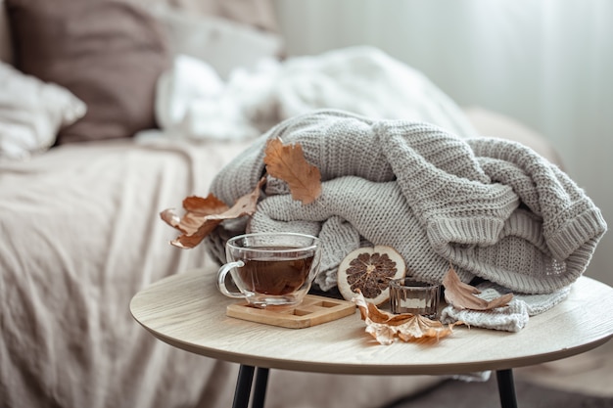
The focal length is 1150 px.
Along the viewing direction, how far away is the white pillow at (217,40)? Measure in cm. 278 centimeters
Along the viewing direction, how far away is the wooden coaster? Measure in cm. 123 centimeters
Along the viewing direction, how far away is the glass teacup? Measure in cm. 121 centimeters
Along the viewing direction, how far away is the folded knit blanket at (424,201)? Measure in cm. 127 centimeters
Along the viewing direction, how far away is the white knitted cuff? Measure in cm. 121 centimeters
